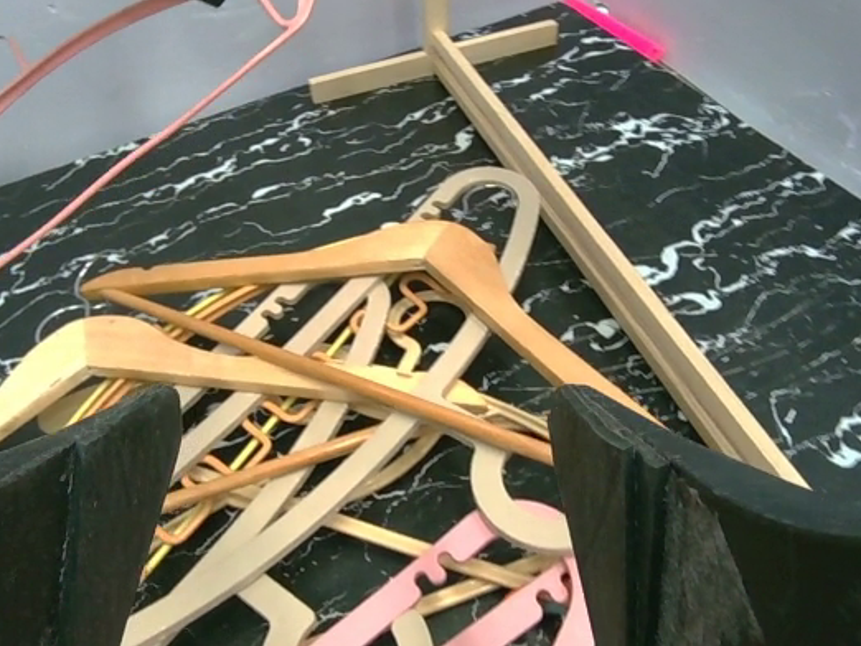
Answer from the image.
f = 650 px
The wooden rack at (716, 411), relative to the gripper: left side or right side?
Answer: Right
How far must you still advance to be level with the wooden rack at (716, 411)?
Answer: Approximately 11 cm
